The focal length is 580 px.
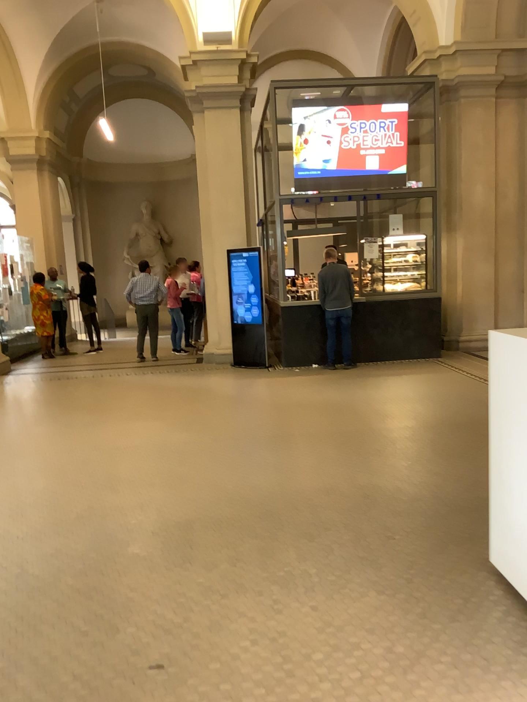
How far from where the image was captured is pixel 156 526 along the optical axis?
343 centimetres

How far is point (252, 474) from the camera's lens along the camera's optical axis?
421 cm

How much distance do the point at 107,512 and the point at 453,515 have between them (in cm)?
210

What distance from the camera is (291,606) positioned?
2572mm

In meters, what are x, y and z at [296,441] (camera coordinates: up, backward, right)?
(-0.78, -4.91, 0.27)

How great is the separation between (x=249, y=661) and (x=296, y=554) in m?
0.85

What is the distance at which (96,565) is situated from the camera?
9.90 feet

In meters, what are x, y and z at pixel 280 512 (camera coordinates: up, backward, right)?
(-1.00, -3.54, 0.09)

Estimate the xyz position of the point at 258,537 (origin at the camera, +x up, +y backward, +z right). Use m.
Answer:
(-1.04, -3.23, -0.04)

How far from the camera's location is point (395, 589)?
2.66m

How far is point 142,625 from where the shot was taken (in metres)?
2.48

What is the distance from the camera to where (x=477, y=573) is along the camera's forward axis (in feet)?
9.10

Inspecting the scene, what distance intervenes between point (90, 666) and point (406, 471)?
8.28 ft

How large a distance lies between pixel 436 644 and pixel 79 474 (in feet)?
9.66

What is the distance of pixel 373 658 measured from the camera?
2.21m

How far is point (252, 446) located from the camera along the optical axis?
15.9 feet
